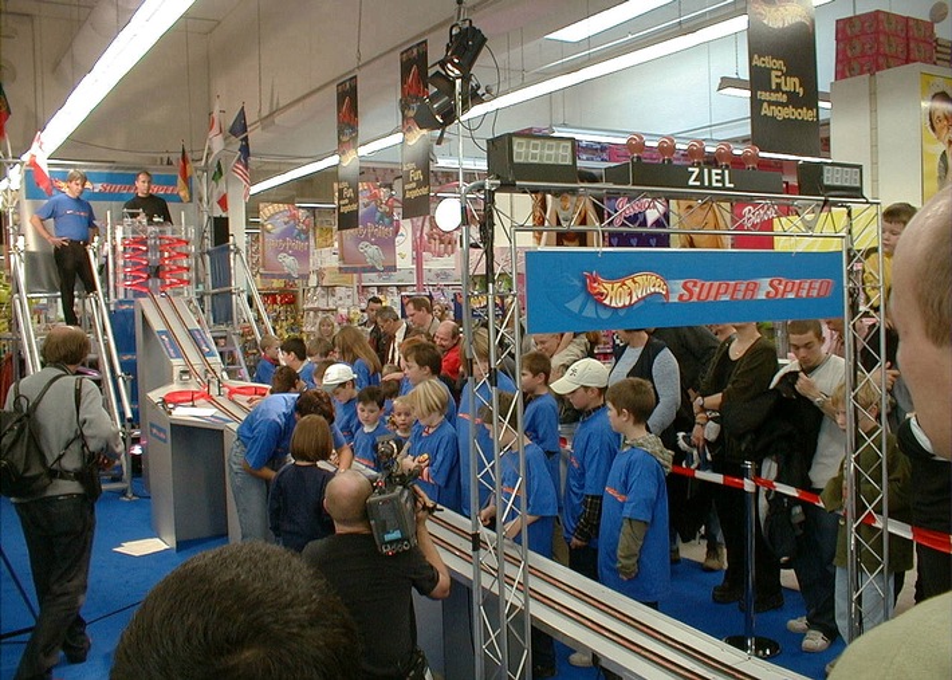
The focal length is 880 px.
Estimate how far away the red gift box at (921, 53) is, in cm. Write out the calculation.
Endpoints: (907, 52), (935, 52)
True span ~ 24.7 cm
Apparent span = 935 - 907 = 28 px
Depth = focal length * true span / apparent span = 880 * 24.7 / 28 = 776.3 cm
